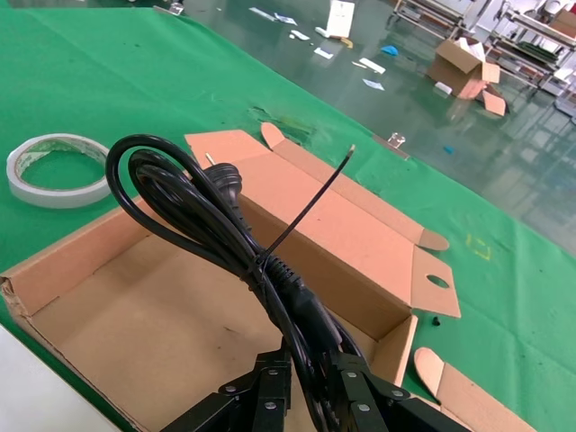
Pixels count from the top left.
Operator: From the camera's viewpoint, is the point at (x=122, y=280) closer in than the point at (x=7, y=130)? (Y/N)
Robot: Y.
Operator: What's the camera's distance to the point at (x=563, y=103)?
Robot: 574.1 cm.
Operator: camera to the point at (x=121, y=384) distance pls
Robot: 23.4 cm.
Operator: Measure the straight-line distance from the point at (x=563, y=103) to the point at (x=139, y=266).
Robot: 740.8 cm.
Operator: For this image, determine the depth of the point at (x=66, y=176).
Robot: 33.9 cm.
Operator: The point at (x=139, y=266) is how far from the camera?
Robot: 29.9 cm.
